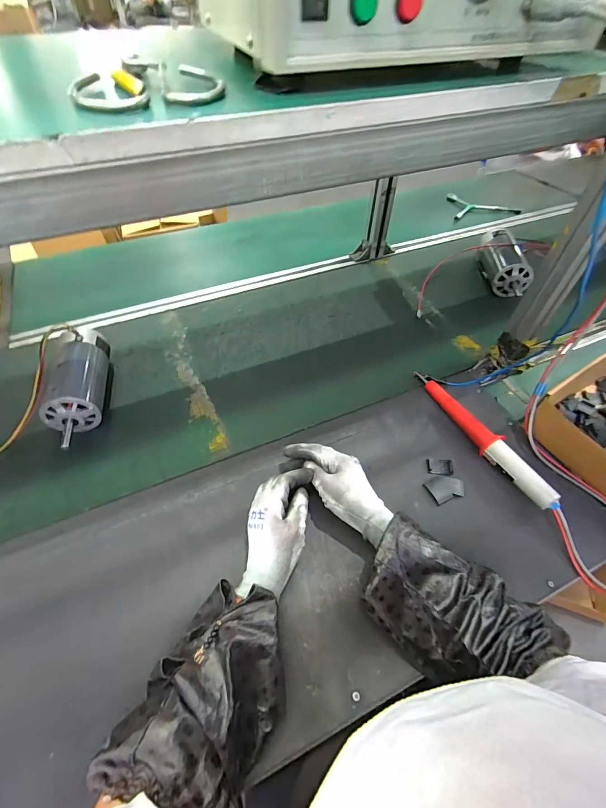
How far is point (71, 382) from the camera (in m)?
0.545
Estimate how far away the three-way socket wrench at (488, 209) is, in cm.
108.8
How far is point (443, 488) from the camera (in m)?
0.519
